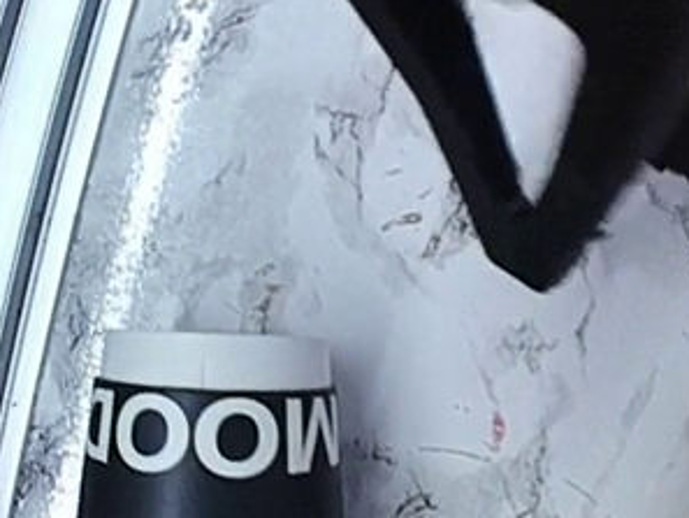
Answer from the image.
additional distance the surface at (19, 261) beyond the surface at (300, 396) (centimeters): 6.0
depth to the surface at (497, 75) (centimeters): 24.0
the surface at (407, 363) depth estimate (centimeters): 24.3
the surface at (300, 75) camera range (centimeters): 24.2
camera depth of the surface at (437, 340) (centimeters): 24.2
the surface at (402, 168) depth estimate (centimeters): 24.2
